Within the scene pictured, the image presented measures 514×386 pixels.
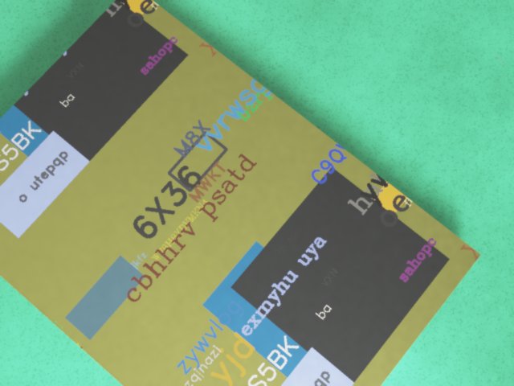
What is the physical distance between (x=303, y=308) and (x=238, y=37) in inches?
6.04

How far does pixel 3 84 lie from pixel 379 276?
22.3cm

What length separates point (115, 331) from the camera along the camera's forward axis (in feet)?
1.14

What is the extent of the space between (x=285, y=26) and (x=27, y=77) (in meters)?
0.14

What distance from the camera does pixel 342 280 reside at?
1.154ft

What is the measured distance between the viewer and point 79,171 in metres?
0.37

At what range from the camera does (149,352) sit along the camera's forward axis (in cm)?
34.3

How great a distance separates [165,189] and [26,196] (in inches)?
2.69

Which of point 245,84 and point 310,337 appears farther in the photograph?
point 245,84

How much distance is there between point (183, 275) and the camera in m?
0.35

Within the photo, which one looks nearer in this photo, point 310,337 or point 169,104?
point 310,337

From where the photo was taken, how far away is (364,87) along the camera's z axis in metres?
0.40

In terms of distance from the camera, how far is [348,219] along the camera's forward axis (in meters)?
0.36

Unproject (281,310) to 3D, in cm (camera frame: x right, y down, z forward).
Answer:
(1.2, 5.5, 34.8)

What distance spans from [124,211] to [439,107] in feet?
0.57

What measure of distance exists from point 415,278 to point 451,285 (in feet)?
0.06

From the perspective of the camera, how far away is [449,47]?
0.40 m

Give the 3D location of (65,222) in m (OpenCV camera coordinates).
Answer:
(-0.093, 0.014, 0.359)

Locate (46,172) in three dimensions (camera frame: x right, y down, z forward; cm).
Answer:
(-10.5, -1.0, 36.6)

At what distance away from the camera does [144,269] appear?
13.91 inches
